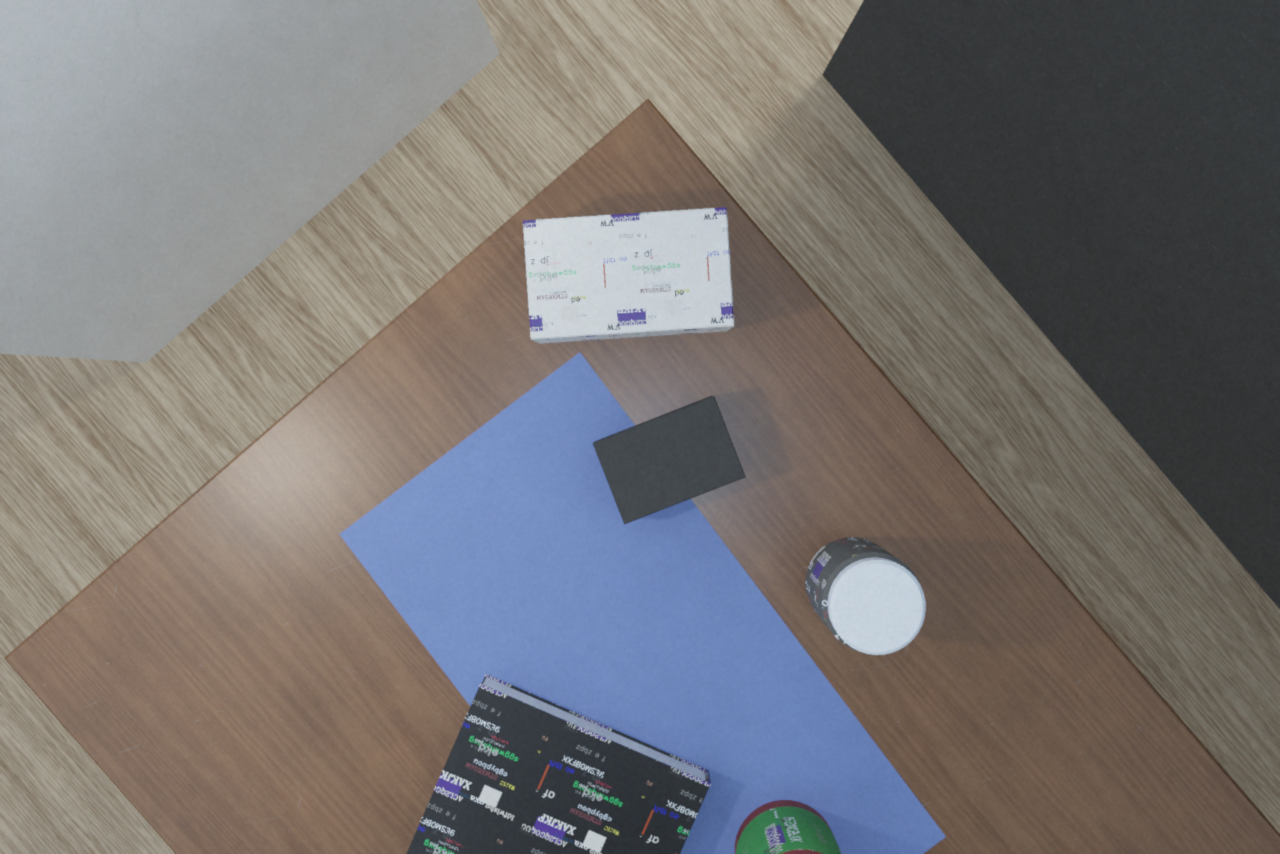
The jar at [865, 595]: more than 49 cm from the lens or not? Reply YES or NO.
YES.
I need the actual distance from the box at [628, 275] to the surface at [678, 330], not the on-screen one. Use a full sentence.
From the box at [628, 275] to the surface at [678, 330] it is 4.7 cm.
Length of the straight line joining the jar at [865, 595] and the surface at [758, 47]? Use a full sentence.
The jar at [865, 595] and the surface at [758, 47] are 108.0 cm apart.
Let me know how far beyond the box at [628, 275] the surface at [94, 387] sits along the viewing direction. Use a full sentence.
From the viewpoint, the surface at [94, 387] is farther than the box at [628, 275] by approximately 89.7 cm.
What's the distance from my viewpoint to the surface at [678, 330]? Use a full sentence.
Measured from the camera, the surface at [678, 330] is 85.1 cm away.
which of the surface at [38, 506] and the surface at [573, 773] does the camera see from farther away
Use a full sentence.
Comparing how far the surface at [38, 506] and the surface at [573, 773] are from the camera, the farther is the surface at [38, 506].
